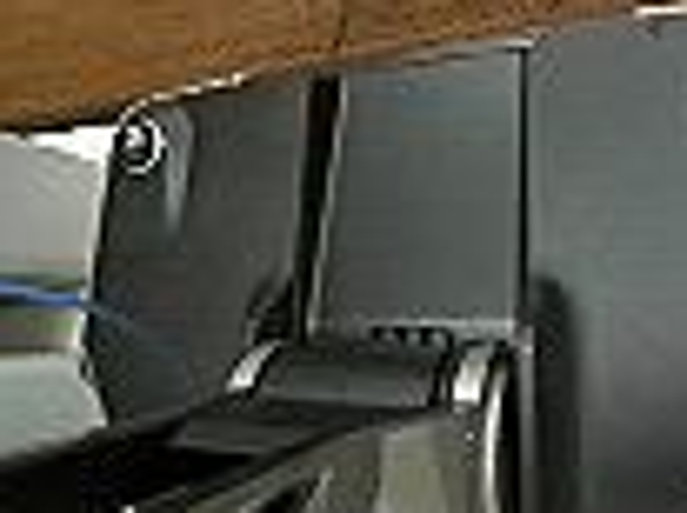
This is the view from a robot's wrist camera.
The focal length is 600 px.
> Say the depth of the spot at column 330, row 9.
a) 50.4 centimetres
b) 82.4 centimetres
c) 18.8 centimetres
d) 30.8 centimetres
b) 82.4 centimetres
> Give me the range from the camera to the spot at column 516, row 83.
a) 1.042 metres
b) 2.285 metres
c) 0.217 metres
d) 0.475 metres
d) 0.475 metres
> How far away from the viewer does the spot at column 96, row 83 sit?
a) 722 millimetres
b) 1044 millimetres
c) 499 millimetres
b) 1044 millimetres
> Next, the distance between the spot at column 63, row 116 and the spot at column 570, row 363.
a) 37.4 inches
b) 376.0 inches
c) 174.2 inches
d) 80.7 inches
a) 37.4 inches
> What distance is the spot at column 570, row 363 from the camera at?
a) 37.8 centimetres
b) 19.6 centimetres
a) 37.8 centimetres
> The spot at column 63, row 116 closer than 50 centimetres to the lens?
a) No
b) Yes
a) No
